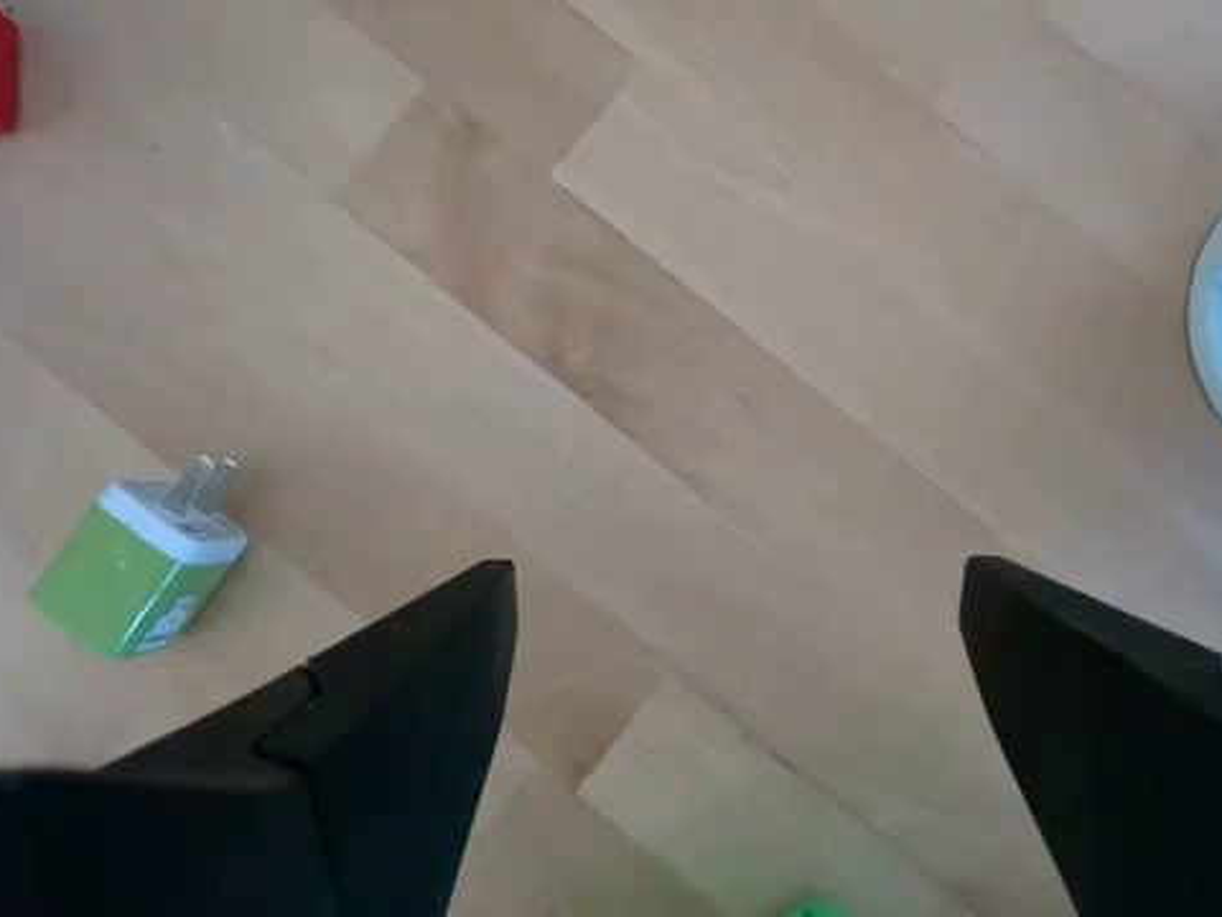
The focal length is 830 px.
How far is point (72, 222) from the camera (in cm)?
25.0
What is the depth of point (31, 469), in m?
0.247
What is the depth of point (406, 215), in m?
0.255
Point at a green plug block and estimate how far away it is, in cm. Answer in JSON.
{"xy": [143, 566], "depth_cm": 21.6}
